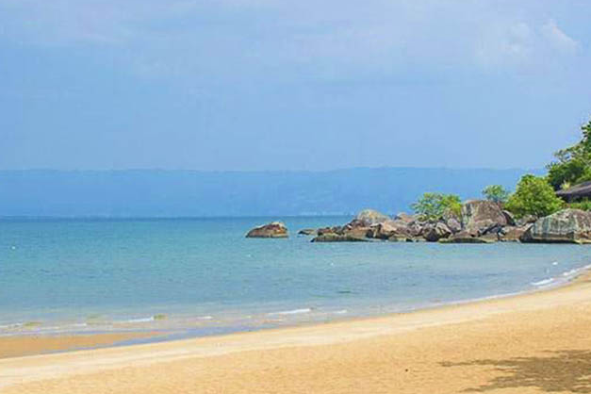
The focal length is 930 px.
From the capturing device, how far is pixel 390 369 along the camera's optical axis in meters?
13.3

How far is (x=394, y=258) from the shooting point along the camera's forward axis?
58298mm

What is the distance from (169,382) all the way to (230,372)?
100cm

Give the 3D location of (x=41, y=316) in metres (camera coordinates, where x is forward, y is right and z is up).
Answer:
(28.59, -7.71, -3.64)

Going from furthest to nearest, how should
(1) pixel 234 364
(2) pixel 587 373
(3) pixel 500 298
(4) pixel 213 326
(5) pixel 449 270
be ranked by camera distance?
1. (5) pixel 449 270
2. (3) pixel 500 298
3. (4) pixel 213 326
4. (1) pixel 234 364
5. (2) pixel 587 373

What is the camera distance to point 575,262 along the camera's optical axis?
1935 inches

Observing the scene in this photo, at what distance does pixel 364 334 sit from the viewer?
18769mm

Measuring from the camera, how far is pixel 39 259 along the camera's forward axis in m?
64.6

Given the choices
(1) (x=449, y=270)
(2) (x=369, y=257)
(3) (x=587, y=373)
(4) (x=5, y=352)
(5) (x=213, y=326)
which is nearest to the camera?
(3) (x=587, y=373)

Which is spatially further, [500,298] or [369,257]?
[369,257]

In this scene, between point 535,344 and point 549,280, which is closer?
point 535,344

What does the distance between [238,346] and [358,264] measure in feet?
118

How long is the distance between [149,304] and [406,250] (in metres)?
39.9

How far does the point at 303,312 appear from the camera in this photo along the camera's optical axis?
27.7m

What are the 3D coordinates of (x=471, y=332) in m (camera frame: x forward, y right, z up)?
(17.66, 3.38, -2.59)

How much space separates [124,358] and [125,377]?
2873mm

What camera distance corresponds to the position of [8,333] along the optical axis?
2372 centimetres

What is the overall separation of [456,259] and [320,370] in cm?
4318

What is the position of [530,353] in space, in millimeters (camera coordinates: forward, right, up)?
(13806, 3527, -2359)

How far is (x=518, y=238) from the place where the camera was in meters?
76.8

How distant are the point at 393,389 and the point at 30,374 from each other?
626 cm

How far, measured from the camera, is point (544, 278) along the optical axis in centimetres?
3927

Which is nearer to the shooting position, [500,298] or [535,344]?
[535,344]
